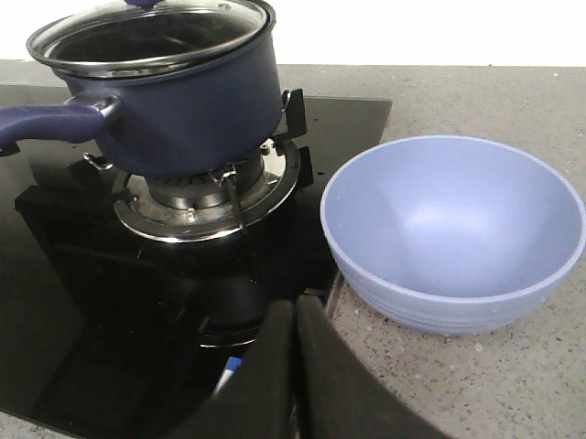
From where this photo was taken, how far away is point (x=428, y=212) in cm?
34.6cm
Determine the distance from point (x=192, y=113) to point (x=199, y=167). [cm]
4.4cm
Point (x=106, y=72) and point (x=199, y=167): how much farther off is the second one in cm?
5.1cm
